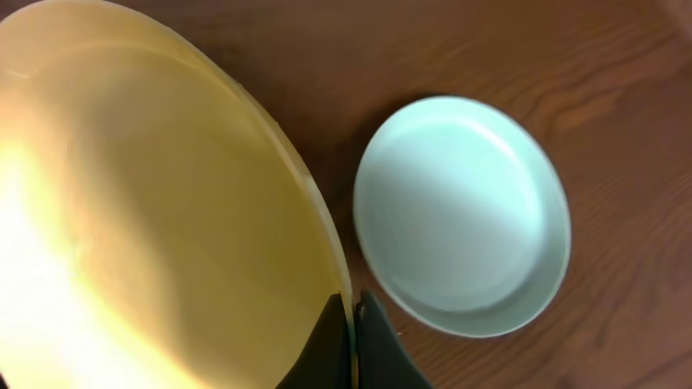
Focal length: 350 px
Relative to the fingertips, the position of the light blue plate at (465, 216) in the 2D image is higher.
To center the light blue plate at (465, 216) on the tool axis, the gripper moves 10.0 cm to the right and 6.6 cm down.
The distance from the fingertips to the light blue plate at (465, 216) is 21.9 cm.
